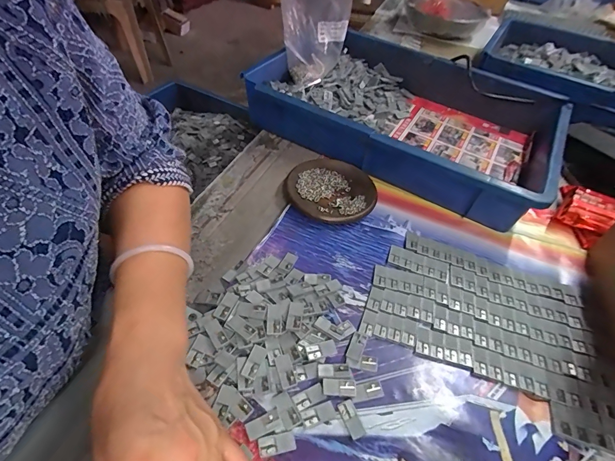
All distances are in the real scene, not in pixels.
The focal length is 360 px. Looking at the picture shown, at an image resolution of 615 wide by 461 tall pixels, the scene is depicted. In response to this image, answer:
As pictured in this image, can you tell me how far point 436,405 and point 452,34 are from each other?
0.881 metres

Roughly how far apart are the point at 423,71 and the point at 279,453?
62.3 centimetres

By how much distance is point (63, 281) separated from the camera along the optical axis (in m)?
0.220

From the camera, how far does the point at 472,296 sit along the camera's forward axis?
0.383m

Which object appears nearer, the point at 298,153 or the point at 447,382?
the point at 447,382

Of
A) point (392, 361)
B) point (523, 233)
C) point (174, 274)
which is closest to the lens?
point (174, 274)

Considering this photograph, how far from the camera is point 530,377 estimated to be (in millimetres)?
330

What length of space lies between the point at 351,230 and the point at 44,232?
0.308 meters

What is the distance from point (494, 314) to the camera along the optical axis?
0.371 m

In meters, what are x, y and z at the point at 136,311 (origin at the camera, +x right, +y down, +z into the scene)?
(-0.124, 0.058, 0.261)

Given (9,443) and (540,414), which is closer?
(9,443)

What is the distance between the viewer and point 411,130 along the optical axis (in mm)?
596

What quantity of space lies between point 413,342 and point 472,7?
2.816 feet

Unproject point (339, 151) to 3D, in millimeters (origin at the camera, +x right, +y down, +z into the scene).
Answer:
(43, -107, 488)

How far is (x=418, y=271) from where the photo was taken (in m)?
0.400

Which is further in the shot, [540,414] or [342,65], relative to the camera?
[342,65]

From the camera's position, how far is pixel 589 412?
313 millimetres

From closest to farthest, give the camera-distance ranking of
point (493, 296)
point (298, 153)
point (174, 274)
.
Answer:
point (174, 274) → point (493, 296) → point (298, 153)

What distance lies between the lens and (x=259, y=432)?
281 millimetres

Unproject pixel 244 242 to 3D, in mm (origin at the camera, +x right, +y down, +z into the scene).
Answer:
(-71, 13, 405)

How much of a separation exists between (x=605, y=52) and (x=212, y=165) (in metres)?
0.859

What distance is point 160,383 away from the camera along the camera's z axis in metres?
0.233

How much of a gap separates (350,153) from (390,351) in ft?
0.852
